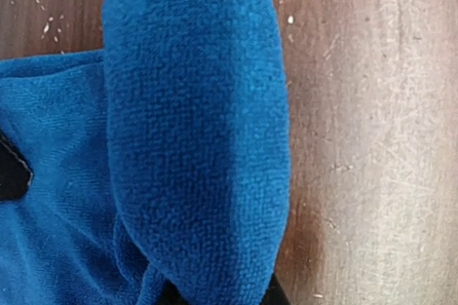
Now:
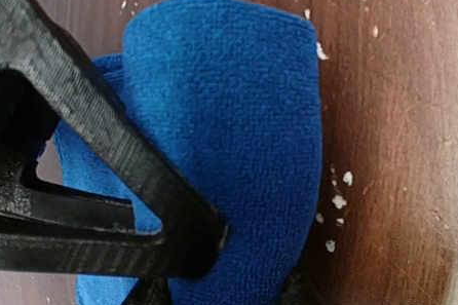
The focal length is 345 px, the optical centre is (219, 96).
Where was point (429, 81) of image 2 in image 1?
[325, 121]
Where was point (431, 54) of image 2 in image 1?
[328, 100]
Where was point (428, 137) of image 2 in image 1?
[323, 164]
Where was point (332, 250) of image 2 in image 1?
hidden
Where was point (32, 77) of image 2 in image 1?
moved
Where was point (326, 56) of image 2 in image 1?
hidden
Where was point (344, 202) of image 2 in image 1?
hidden
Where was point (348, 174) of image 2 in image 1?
hidden
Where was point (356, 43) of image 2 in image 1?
hidden
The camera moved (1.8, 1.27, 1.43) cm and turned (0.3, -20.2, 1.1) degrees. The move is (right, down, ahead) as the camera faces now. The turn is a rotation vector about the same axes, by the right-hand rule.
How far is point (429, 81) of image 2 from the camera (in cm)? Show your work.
Same point in image 1: (325, 121)
Lens distortion: too large to triangulate
Estimated depth ≈ 8.6 cm
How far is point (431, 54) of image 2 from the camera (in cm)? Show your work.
Same point in image 1: (328, 100)
Lens distortion: too large to triangulate
Estimated depth ≈ 8.5 cm
